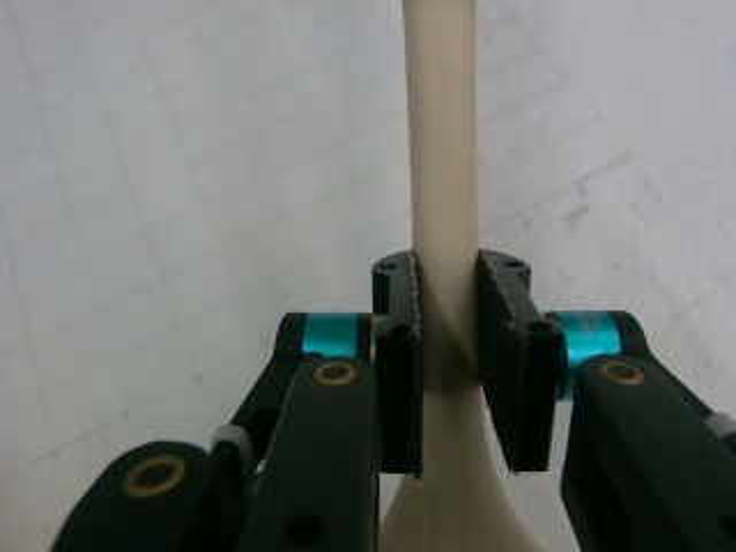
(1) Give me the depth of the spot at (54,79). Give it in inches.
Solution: 8.6 inches
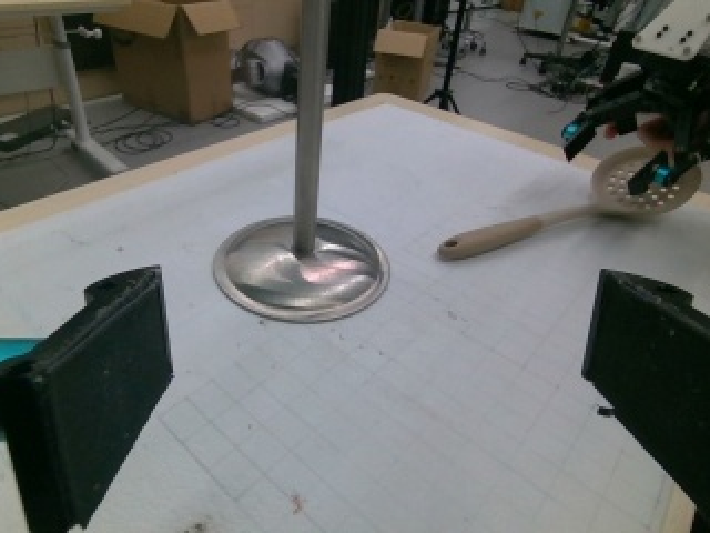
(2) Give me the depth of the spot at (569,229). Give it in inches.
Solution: 20.2 inches
